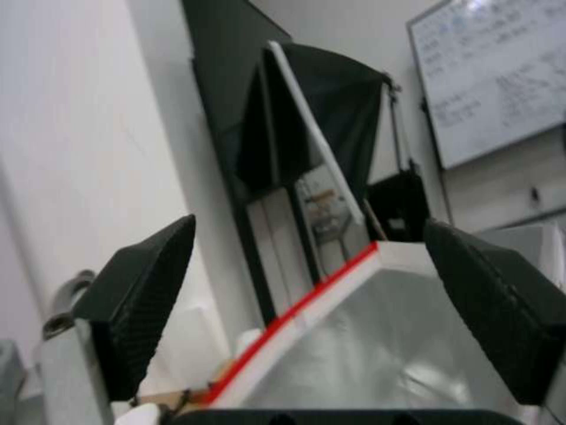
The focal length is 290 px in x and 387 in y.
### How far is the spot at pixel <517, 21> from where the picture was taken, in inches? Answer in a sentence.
In camera coordinates, the spot at pixel <517, 21> has a depth of 75 inches.

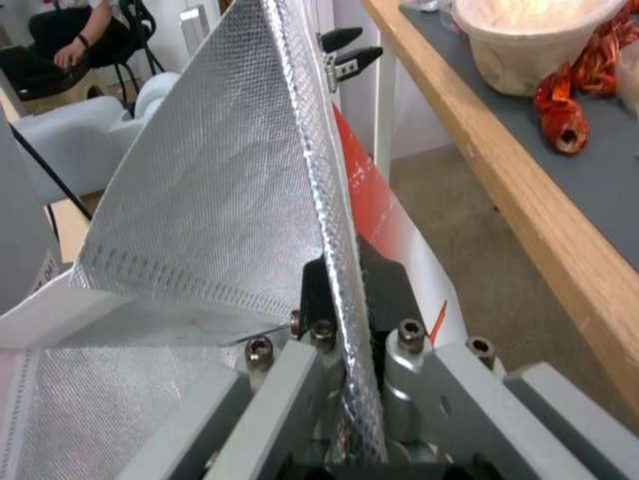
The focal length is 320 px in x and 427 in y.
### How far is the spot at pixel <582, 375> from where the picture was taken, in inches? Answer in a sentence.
In camera coordinates, the spot at pixel <582, 375> has a depth of 35 inches.

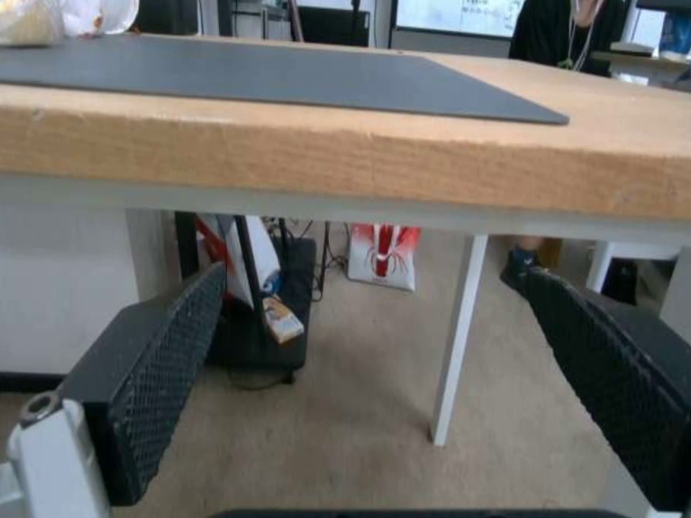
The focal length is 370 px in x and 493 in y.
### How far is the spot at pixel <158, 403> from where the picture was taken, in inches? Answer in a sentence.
In camera coordinates, the spot at pixel <158, 403> has a depth of 3 inches.

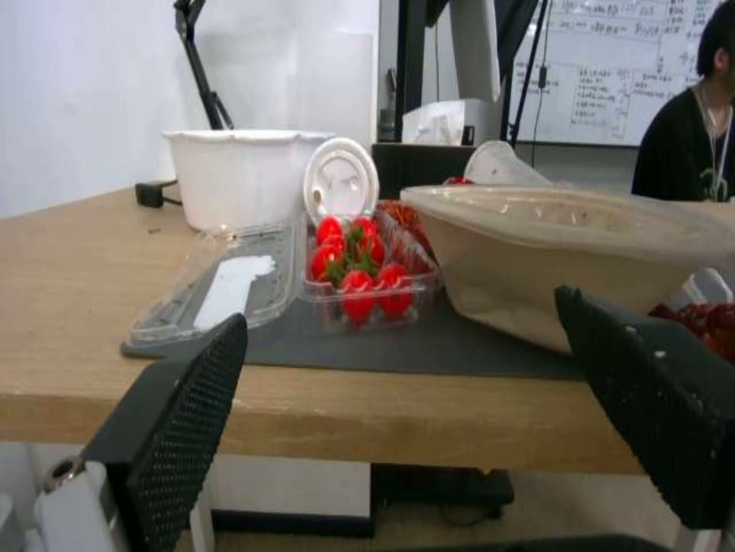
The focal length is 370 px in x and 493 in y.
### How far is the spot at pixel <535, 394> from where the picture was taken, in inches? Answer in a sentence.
In camera coordinates, the spot at pixel <535, 394> has a depth of 8 inches.

